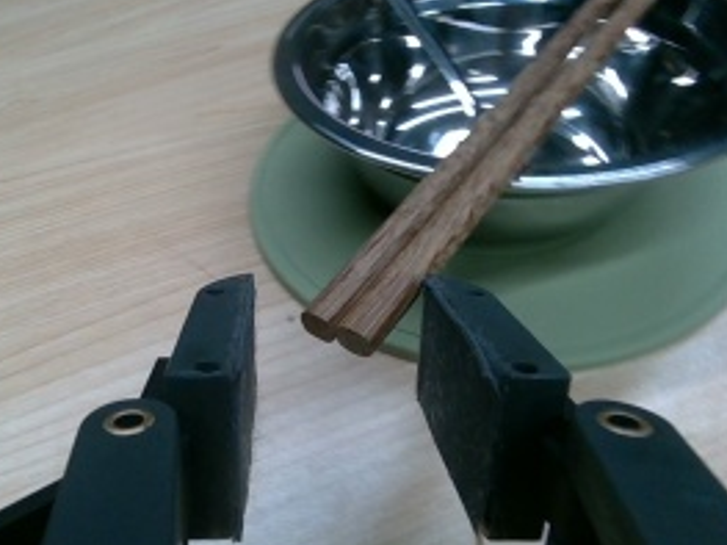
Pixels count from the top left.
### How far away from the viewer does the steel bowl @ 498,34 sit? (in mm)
Around 222 millimeters.

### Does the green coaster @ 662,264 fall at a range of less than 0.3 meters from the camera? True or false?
True.

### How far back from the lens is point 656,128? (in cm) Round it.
Around 19 centimeters.

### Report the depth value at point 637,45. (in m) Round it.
Around 0.20 meters.

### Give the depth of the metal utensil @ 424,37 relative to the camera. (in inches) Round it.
Around 8 inches.

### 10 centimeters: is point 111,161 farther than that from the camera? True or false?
True.

